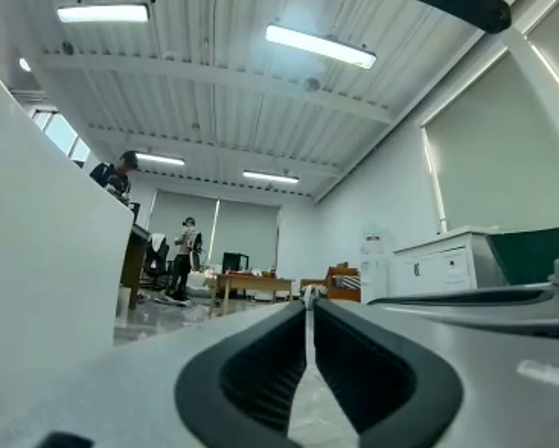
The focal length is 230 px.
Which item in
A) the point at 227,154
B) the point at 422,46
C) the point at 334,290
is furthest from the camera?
the point at 227,154

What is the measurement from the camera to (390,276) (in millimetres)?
3167

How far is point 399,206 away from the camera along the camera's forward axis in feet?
10.315

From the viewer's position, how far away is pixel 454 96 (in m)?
2.196

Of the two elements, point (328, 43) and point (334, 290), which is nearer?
point (328, 43)

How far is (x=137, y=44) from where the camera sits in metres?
2.267

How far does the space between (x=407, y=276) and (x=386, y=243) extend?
4.018 ft

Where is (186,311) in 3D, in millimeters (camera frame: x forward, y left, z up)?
(2441, 1017, -970)

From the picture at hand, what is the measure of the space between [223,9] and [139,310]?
3227 mm

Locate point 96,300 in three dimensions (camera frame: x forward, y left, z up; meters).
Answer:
(0.587, 0.533, -0.237)

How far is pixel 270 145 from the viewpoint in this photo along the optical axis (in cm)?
427.1

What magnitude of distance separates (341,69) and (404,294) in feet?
9.357

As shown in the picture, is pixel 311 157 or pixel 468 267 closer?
pixel 468 267

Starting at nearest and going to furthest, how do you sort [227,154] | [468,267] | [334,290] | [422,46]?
[468,267]
[422,46]
[334,290]
[227,154]

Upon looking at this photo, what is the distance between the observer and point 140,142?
4.192 m

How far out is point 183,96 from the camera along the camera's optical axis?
318.6 centimetres

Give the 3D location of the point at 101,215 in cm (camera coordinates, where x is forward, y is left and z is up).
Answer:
(57.4, 50.1, 1.1)

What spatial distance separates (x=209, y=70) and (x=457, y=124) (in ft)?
10.869

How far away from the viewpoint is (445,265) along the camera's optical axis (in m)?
1.709

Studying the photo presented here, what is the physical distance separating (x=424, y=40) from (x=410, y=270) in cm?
274.8

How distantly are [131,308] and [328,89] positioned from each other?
353.6 centimetres

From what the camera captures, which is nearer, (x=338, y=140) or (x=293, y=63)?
(x=293, y=63)

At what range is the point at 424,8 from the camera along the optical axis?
158.9 centimetres
